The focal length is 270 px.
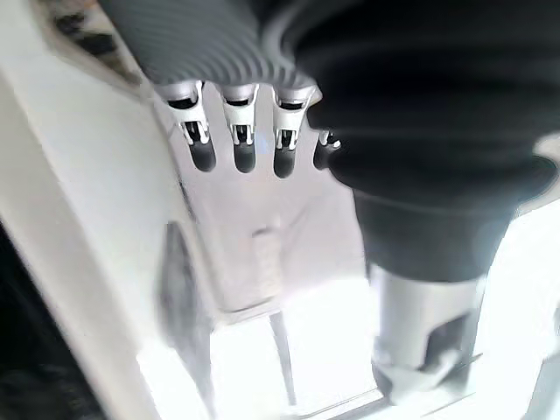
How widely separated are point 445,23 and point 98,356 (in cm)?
31.8

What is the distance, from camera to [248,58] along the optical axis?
0.227 ft

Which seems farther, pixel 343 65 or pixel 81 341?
pixel 81 341

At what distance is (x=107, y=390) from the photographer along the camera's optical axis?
0.855 ft

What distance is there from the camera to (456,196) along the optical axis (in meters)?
0.056

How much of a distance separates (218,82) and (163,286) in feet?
0.805

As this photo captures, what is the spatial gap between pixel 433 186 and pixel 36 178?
0.752ft

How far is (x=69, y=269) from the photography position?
20.6cm

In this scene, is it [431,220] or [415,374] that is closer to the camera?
[431,220]

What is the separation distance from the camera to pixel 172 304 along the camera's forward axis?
290mm

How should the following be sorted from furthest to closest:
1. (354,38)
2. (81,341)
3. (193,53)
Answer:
(81,341) > (193,53) > (354,38)

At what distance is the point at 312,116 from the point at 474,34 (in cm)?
3.4

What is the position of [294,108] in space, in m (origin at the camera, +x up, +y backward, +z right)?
(0.057, -0.134, 0.005)

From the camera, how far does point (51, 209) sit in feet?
0.613

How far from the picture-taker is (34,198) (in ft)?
0.600

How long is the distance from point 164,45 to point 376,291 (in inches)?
3.50

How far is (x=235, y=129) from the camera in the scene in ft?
0.520

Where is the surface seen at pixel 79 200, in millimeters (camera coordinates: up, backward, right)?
(16, -190, -142)

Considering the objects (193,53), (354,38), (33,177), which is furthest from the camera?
(33,177)

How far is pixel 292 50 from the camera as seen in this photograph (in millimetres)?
62

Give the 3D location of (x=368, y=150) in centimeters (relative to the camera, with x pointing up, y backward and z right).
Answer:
(1.7, -6.2, 1.9)

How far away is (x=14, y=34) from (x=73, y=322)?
0.684ft
